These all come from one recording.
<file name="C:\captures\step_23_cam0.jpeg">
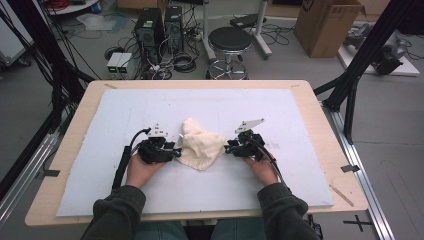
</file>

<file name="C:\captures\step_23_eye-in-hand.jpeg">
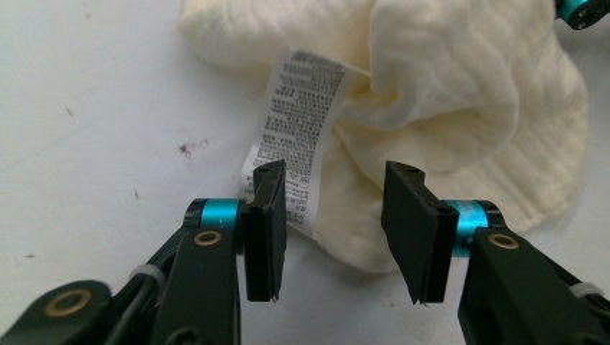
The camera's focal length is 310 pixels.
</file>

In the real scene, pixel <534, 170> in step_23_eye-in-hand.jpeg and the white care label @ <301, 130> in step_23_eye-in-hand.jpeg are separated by 106 millimetres, point to point.
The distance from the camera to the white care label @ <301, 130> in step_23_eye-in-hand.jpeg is 118 millimetres.
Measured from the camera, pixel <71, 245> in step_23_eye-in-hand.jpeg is 114 millimetres away.
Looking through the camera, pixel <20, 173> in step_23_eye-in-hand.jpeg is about 126 millimetres away.
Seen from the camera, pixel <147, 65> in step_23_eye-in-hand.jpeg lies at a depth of 162 millimetres.
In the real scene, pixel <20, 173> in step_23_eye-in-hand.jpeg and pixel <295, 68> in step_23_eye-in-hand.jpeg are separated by 119 millimetres, point to point.
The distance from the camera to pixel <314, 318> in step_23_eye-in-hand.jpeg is 110 millimetres.
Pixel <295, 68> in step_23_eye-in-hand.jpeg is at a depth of 106 millimetres.
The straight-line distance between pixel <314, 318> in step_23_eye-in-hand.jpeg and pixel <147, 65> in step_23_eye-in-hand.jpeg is 147 millimetres.
